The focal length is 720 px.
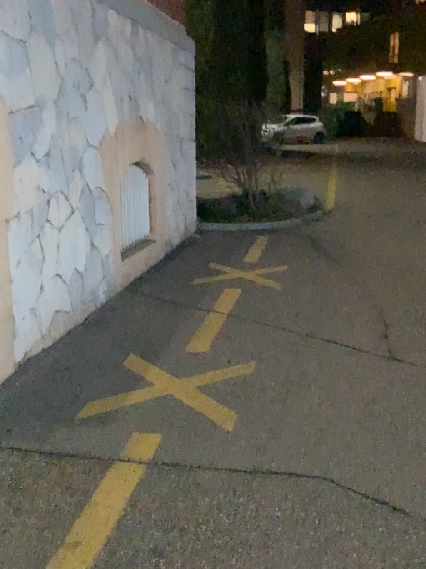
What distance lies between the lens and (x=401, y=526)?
267 cm

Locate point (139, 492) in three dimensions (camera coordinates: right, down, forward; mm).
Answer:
(-296, 834, 2898)

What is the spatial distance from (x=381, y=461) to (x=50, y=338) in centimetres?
240

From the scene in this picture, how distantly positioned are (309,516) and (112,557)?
0.76 meters

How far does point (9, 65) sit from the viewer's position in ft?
13.1

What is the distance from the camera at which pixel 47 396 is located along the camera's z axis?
12.6ft

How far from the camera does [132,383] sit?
4024 mm

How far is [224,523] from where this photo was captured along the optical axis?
8.82 feet

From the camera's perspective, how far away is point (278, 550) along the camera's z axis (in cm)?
252

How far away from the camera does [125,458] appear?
3.18 m

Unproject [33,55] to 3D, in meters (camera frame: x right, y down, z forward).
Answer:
(-1.06, -1.34, 4.30)

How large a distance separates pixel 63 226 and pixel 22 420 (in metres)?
1.66

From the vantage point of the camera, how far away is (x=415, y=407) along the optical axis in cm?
372

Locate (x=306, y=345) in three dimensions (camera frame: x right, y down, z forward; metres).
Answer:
(0.60, 0.40, 4.67)

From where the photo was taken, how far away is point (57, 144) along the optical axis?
4.64m
